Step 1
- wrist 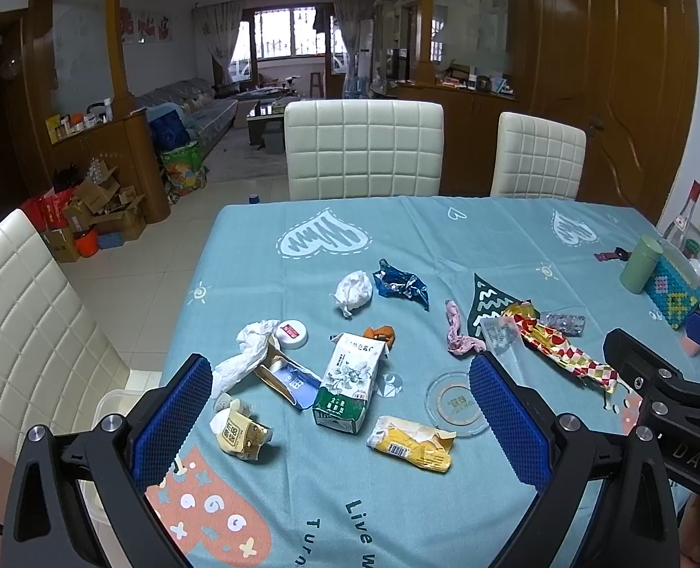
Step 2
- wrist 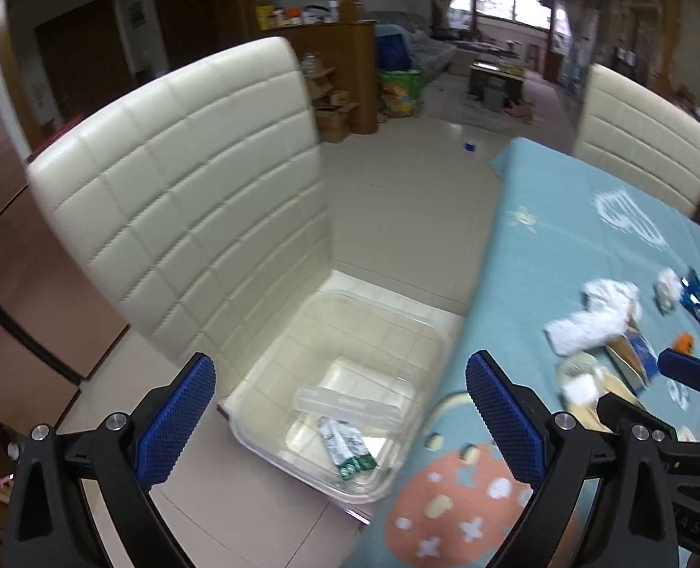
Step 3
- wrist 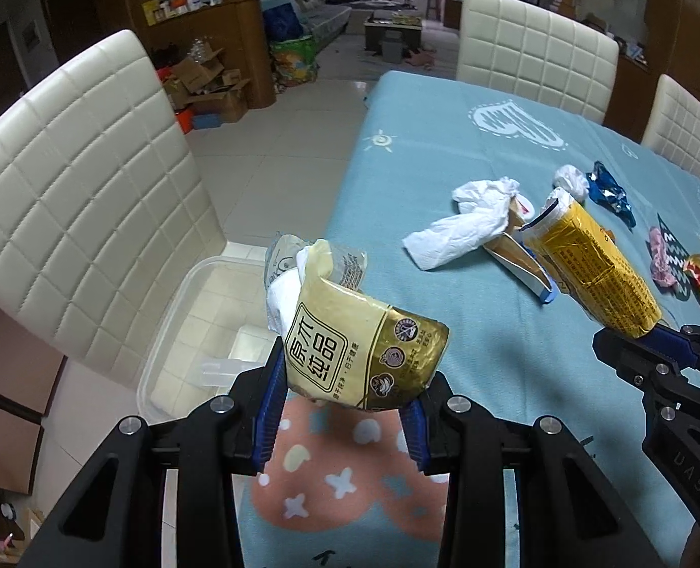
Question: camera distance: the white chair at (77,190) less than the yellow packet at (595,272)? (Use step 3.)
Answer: nope

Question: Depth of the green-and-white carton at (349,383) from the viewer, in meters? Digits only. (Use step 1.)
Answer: 0.309

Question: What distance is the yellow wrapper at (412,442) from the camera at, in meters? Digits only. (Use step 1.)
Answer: 0.273

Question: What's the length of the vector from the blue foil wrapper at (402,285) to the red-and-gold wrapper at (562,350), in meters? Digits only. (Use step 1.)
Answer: 0.256

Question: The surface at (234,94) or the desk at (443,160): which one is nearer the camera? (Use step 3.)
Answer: desk at (443,160)

